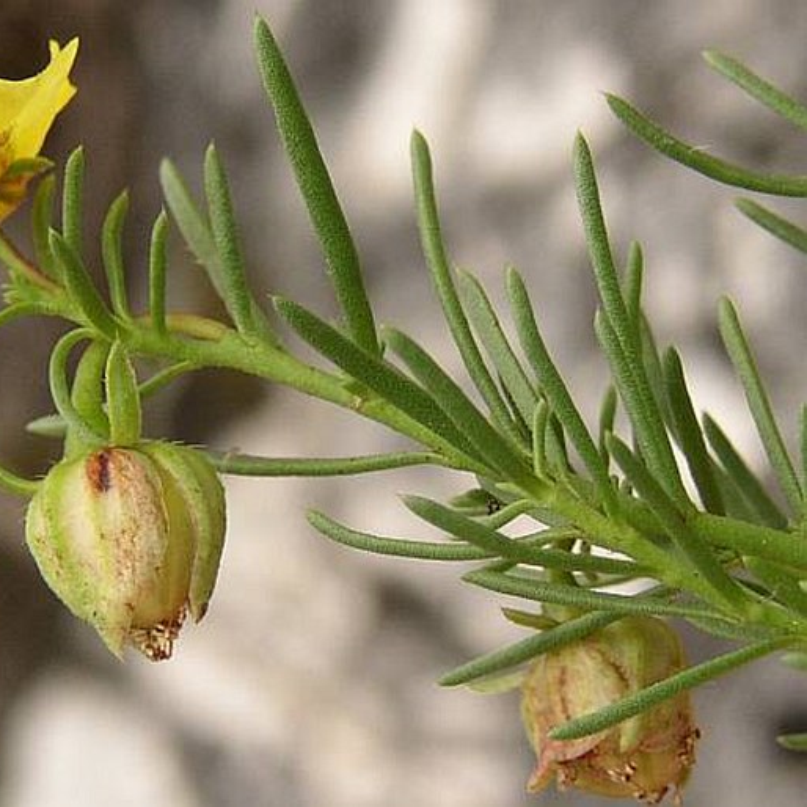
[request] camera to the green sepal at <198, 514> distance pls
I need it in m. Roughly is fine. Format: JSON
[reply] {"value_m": 0.08}
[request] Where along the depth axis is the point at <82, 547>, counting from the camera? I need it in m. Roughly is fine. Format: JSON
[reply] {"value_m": 0.08}
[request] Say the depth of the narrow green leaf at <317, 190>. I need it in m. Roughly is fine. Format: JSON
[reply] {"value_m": 0.08}
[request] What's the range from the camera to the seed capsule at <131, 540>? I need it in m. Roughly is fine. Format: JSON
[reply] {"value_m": 0.08}
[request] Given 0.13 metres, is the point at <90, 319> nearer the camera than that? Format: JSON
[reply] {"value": true}
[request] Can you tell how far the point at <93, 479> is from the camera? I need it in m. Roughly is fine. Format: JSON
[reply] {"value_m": 0.08}
